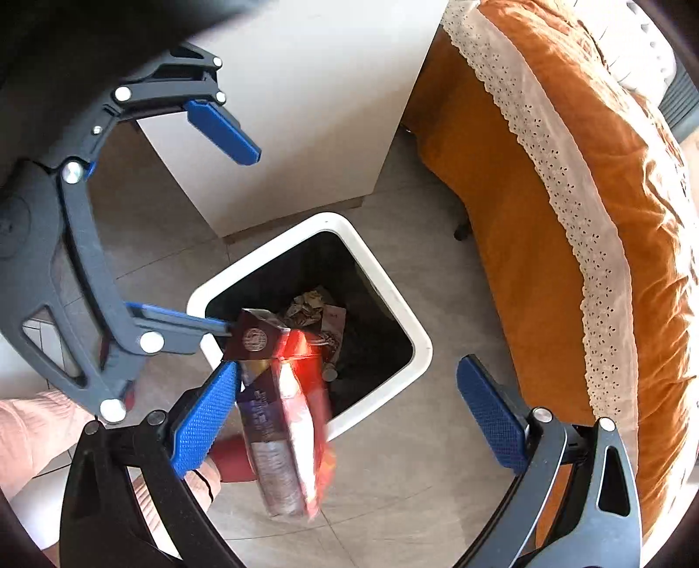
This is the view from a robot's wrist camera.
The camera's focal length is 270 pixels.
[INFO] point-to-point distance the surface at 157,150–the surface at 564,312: 0.58 metres
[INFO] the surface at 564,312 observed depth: 0.30 metres
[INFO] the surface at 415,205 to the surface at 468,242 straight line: 0.17 metres
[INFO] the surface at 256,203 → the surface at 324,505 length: 0.65 metres
